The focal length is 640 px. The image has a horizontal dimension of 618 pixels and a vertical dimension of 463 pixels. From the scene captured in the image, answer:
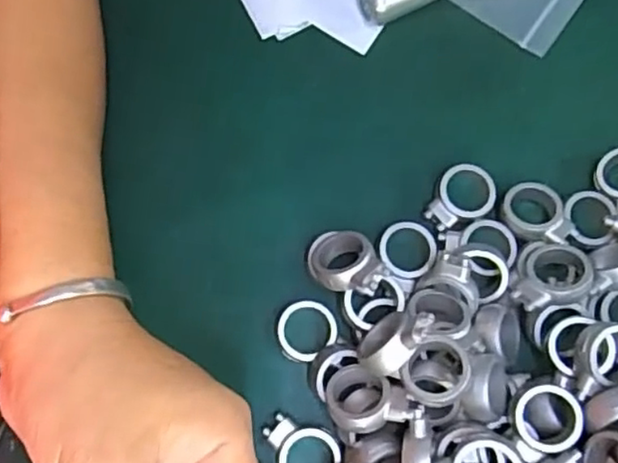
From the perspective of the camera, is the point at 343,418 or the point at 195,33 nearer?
the point at 343,418

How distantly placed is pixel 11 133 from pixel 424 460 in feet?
0.635

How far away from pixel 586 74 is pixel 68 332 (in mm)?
269

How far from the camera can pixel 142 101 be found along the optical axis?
308 millimetres

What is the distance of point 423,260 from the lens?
28.6 cm

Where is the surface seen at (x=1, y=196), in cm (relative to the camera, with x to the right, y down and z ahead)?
(-10.5, -1.2, 21.4)

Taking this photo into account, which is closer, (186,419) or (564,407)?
(186,419)

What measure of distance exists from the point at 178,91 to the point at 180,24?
37 millimetres

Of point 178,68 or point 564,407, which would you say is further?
point 178,68

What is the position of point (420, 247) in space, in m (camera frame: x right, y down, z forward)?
(0.050, 0.007, 0.287)

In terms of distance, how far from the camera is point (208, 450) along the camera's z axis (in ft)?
0.669

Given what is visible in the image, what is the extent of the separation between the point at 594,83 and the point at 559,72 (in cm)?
1.8

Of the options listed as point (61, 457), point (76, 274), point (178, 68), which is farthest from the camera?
point (178, 68)

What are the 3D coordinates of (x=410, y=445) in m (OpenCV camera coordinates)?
(0.039, 0.082, 0.245)

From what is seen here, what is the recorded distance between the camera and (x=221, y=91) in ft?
1.028

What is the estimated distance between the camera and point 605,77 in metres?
0.322

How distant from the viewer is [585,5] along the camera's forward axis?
0.330m

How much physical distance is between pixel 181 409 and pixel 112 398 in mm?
22

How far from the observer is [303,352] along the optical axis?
0.272 metres

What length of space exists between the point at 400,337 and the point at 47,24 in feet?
0.593

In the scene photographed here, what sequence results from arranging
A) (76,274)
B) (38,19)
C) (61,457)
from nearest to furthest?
(61,457) → (76,274) → (38,19)

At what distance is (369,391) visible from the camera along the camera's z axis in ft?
0.863

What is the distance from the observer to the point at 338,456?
25.8cm
